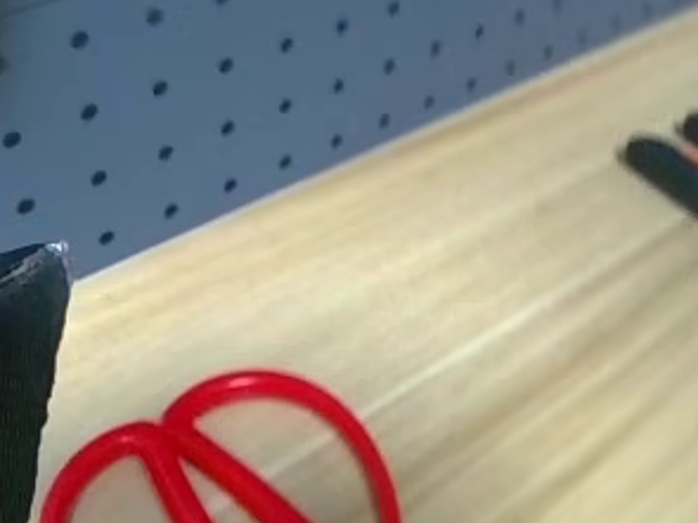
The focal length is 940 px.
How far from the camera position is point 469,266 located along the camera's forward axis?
13.90 inches

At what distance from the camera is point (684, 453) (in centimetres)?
29.9

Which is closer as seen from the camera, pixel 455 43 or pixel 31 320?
pixel 31 320

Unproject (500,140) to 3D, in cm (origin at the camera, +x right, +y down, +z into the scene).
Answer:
(6.7, -5.4, 41.6)

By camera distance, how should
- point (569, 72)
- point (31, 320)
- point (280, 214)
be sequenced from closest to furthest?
point (31, 320), point (280, 214), point (569, 72)

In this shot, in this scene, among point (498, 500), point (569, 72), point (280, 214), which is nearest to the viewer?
point (498, 500)

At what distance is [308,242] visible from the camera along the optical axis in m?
0.36

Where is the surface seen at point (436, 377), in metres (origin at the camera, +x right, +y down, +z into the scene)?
(0.028, 0.038, 0.314)

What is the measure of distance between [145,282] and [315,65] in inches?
4.05

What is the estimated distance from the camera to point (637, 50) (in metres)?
0.48

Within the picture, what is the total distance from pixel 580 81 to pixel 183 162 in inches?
8.65

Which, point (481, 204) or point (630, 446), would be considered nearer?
point (630, 446)

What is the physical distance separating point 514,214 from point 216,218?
0.12 m

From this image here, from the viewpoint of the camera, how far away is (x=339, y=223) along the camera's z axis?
36.7 cm

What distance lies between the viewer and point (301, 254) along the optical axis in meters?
0.35

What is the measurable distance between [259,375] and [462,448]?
67 mm

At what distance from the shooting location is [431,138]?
1.358 feet

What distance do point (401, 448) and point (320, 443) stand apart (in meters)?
0.03

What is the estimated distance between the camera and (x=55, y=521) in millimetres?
254

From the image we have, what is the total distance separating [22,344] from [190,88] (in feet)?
0.78

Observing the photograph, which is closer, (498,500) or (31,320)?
(31,320)

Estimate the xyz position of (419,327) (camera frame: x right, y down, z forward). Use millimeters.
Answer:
(24, 23, 329)

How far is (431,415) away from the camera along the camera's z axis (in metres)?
0.30
